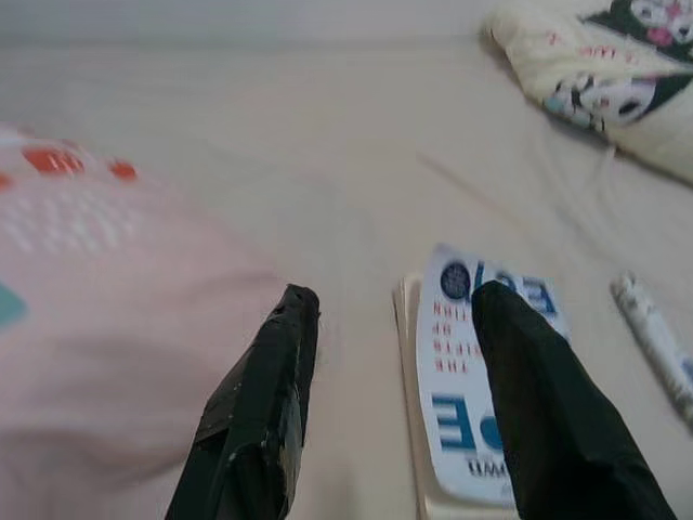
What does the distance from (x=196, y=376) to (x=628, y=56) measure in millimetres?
767

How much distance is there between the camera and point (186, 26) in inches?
33.05

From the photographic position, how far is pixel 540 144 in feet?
2.00

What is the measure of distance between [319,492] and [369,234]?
25.8 centimetres

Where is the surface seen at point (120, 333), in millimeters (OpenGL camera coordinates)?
(-119, -39, -227)

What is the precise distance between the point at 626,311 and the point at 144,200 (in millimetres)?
411

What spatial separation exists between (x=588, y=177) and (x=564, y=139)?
0.09m

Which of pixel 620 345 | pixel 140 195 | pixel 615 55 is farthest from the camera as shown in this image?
pixel 615 55

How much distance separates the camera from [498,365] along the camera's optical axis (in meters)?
0.09

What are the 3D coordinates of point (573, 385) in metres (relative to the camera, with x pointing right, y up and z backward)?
(0.035, -0.020, -0.069)

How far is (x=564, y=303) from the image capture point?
1.327 ft

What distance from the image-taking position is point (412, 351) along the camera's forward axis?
344mm

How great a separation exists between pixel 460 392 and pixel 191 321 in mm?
189

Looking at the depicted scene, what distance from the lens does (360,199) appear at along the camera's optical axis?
1.689ft

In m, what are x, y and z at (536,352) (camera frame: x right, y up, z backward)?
(0.032, -0.016, -0.076)

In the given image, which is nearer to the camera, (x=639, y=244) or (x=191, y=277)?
(x=191, y=277)

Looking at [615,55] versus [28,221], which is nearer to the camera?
[28,221]

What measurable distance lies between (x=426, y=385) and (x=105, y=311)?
0.21 meters

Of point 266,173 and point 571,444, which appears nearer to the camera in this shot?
point 571,444

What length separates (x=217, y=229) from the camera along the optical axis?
0.32m

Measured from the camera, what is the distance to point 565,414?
0.07m

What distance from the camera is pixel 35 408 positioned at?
0.652ft

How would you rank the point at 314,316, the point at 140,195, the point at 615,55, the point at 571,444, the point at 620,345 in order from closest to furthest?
the point at 571,444, the point at 314,316, the point at 140,195, the point at 620,345, the point at 615,55
